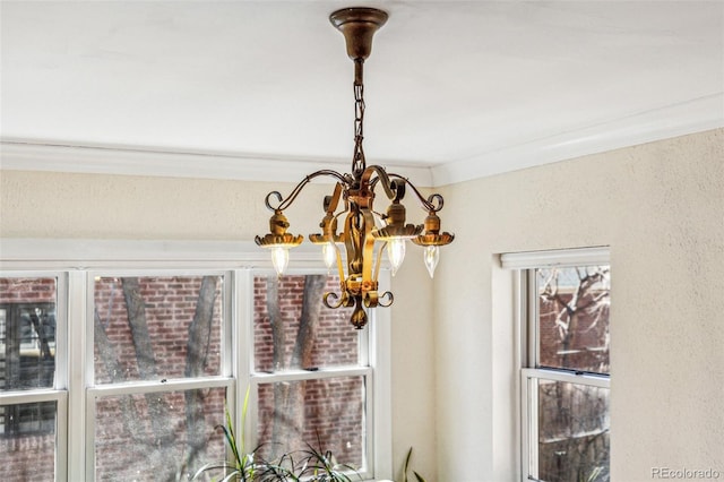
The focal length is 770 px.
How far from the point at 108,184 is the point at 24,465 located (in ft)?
4.68

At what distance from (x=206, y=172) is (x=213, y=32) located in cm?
211

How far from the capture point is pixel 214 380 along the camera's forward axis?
4172 millimetres

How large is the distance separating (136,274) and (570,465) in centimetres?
240

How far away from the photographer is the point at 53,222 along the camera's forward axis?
3766mm

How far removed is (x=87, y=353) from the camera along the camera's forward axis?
389cm

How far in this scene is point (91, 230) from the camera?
3842mm

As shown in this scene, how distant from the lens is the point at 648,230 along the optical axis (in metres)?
3.20

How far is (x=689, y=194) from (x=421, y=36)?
59.0 inches

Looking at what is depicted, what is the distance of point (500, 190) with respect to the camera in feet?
13.4

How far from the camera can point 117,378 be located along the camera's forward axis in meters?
3.99

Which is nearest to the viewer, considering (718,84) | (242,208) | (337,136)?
(718,84)

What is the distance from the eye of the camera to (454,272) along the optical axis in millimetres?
4500

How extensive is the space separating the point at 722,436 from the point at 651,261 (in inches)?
28.5

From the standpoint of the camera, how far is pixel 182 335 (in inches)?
163

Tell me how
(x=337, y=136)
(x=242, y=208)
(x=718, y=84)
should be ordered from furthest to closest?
(x=242, y=208) → (x=337, y=136) → (x=718, y=84)

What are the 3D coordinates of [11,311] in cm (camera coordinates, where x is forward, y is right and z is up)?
(374, -169, -34)

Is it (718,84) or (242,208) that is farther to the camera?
(242,208)

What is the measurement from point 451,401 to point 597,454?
1040 millimetres

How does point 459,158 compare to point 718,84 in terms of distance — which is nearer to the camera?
point 718,84

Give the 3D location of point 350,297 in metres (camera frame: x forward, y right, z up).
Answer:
(2.01, -0.03, -0.15)

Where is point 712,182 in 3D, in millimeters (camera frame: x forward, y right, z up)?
(2934, 1325, 221)
